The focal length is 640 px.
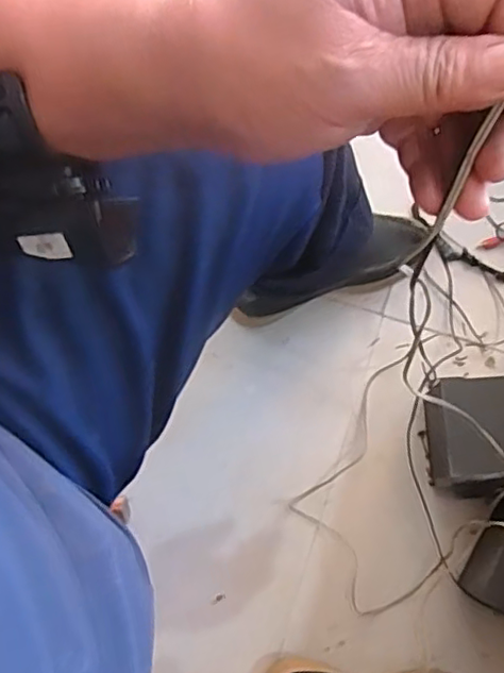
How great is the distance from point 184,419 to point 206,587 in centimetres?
20.4

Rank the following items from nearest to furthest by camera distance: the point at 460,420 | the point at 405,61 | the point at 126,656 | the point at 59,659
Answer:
the point at 405,61, the point at 59,659, the point at 126,656, the point at 460,420

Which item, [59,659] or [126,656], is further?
[126,656]

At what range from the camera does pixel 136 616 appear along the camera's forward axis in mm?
358

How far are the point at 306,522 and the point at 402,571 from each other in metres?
0.13

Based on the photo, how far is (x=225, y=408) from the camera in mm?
813

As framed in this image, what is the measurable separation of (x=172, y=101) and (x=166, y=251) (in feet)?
0.49

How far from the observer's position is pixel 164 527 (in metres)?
0.79

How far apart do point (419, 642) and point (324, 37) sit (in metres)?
0.71

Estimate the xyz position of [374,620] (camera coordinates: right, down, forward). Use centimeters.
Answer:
(14.6, 33.7, 73.7)

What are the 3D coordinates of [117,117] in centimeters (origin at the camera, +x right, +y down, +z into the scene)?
(-4.9, -8.1, 25.4)

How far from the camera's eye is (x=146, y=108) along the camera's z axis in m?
0.24

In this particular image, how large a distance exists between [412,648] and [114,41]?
0.72 m

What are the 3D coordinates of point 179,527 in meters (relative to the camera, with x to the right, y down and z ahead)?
(-0.086, 0.235, 0.793)

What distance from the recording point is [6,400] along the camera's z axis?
374 mm

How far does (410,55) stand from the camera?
0.21 m

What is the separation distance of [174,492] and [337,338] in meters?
0.28

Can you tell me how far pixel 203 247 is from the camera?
0.38m

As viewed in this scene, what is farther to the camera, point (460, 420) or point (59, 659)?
point (460, 420)

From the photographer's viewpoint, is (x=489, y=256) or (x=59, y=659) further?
(x=489, y=256)

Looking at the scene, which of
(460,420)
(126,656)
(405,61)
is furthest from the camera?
(460,420)

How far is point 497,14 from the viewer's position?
0.683 feet

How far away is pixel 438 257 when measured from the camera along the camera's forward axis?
2.698 feet
